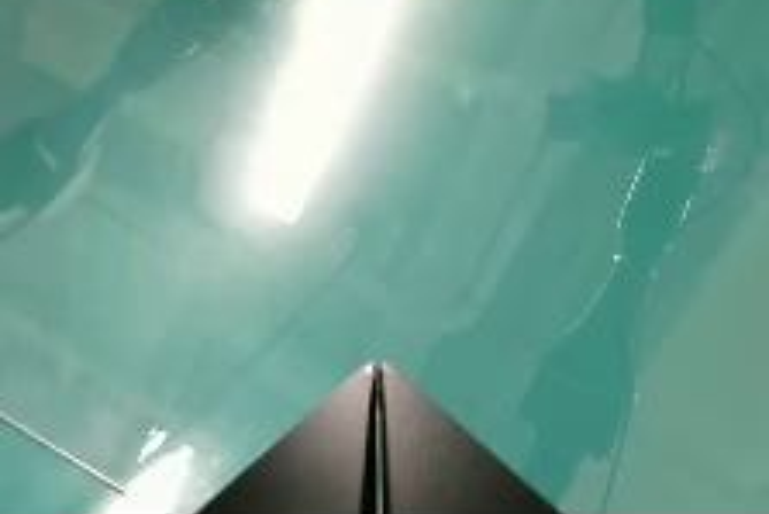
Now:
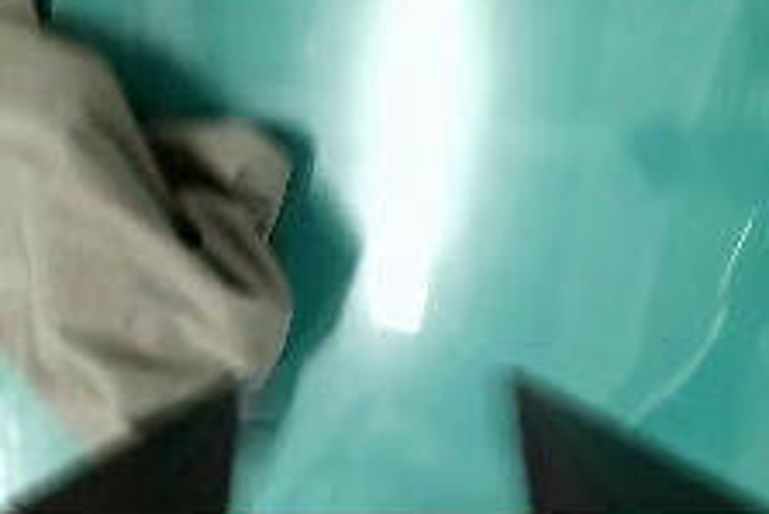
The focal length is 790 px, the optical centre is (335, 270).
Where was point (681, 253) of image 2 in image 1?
[723, 377]
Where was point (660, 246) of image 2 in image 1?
[708, 366]
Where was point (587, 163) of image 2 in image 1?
[674, 283]
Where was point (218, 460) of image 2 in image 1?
on the gripper
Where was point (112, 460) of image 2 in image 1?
on the gripper
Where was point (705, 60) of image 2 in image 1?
out of view
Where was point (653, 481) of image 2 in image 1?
on the gripper
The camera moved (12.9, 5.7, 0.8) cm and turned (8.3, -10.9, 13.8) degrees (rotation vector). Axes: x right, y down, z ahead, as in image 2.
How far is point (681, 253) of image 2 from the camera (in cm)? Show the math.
In image 1: (723, 377)
Lens distortion: small
Without the rotation = (723, 377) rotated by (-8.3, 10.9, -13.8) degrees = (975, 386)
Parallax in x = 975 - 681 = 294 px
Pixels from centre = 975 - 335 = 640 px
Depth = (focal length * move right - pixels from centre * move ahead) / parallax = (790 * 12.9 - 640 * 0.8) / 294 = (10191 - 512) / 294 = 9679 / 294 = 32.9 cm
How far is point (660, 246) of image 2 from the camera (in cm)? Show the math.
In image 1: (708, 366)
Lens distortion: small
Without the rotation = (708, 366) rotated by (-8.3, 10.9, -13.8) degrees = (952, 377)
Parallax in x = 952 - 660 = 292 px
Pixels from centre = 952 - 335 = 617 px
Depth = (focal length * move right - pixels from centre * move ahead) / parallax = (790 * 12.9 - 617 * 0.8) / 292 = (10191 - 493.6) / 292 = 9697.4 / 292 = 33.2 cm
